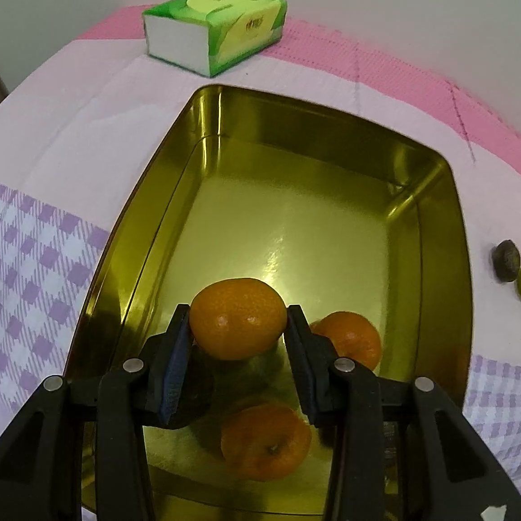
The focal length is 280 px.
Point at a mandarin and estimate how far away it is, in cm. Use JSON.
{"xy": [238, 318], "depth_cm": 10.2}
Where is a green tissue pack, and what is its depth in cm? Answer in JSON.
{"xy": [216, 29], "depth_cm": 18.6}
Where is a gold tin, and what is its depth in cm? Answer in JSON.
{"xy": [457, 224], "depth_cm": 12.5}
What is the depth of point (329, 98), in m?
0.229
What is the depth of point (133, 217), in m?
0.120
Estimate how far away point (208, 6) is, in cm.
18.8
